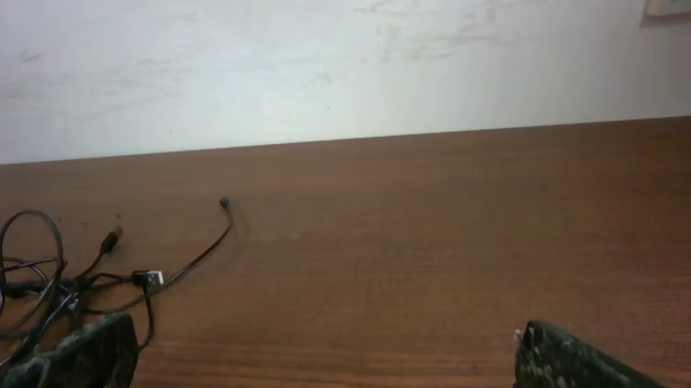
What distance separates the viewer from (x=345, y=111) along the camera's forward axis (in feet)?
1.999

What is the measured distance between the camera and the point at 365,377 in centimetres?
27.3

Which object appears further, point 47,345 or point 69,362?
point 47,345

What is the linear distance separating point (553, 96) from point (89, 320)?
627 mm

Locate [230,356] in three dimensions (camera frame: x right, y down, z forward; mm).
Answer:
(-86, 122, 297)

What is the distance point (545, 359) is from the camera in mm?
86

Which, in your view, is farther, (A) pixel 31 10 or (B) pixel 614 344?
(A) pixel 31 10

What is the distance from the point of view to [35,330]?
33.2cm

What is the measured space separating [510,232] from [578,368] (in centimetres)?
33.9

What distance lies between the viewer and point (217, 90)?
0.603 m

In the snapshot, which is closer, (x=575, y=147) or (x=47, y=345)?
(x=47, y=345)

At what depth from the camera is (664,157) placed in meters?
0.485

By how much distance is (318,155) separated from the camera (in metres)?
0.588

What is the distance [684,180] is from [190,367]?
20.53 inches

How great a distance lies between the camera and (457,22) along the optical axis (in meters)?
0.536

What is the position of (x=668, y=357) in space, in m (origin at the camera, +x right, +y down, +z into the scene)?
(0.209, 0.106, 0.266)

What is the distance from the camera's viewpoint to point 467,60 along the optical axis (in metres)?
0.561

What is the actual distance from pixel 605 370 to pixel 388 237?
335mm

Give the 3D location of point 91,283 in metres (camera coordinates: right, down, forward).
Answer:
(-0.251, 0.089, 0.385)

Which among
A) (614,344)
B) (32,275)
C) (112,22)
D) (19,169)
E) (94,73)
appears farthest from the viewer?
(19,169)

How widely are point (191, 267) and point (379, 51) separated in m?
0.380

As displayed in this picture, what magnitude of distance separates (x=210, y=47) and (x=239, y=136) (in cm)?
14.1

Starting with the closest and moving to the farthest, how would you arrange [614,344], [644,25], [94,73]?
[614,344] < [644,25] < [94,73]
